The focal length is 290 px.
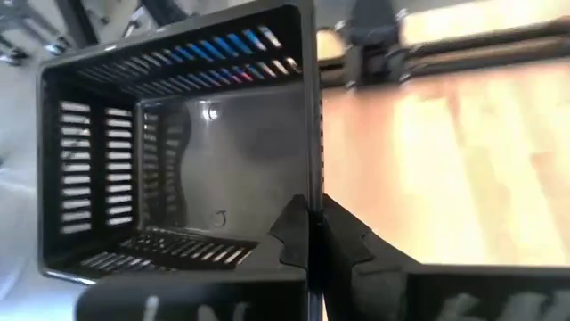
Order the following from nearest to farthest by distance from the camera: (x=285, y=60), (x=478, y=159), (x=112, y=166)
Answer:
(x=285, y=60) → (x=112, y=166) → (x=478, y=159)

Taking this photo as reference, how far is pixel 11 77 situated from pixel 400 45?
2.841m

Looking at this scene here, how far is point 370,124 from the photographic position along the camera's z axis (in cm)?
56.7

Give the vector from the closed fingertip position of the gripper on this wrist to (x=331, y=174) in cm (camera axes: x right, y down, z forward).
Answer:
(7.5, 1.1, 42.7)

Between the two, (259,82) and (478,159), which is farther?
(478,159)

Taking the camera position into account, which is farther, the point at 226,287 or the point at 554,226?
the point at 554,226

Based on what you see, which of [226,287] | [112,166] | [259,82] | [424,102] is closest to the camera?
[226,287]

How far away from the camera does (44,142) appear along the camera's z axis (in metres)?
0.178

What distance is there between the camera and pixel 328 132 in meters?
0.584

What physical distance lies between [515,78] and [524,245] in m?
0.312

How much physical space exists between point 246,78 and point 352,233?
133 millimetres

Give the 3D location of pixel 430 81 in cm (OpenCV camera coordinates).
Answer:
(29.0, -15.4, 57.5)

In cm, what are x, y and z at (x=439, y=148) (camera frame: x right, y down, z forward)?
(27.0, -1.8, 50.4)

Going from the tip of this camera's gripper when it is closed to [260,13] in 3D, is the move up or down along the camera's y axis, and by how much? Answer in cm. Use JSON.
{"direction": "up", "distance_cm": 7.9}

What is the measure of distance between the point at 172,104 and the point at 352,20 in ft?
1.413

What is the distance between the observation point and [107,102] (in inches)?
8.33

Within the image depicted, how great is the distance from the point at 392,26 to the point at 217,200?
47.1 centimetres

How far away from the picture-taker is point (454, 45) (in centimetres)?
58.2

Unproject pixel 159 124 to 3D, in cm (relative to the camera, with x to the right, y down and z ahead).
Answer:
(-9.6, -2.6, 22.0)

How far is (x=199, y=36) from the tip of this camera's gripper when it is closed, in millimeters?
98

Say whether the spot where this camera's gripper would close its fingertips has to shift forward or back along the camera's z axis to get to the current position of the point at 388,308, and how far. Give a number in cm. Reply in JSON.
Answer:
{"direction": "back", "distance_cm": 6.4}

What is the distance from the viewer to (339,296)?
2.78 inches

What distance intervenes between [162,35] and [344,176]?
43.3 centimetres

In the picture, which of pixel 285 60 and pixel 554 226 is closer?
pixel 285 60

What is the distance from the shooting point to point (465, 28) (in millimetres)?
609

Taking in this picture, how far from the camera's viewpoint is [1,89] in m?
2.119

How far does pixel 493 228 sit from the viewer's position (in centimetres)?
42.3
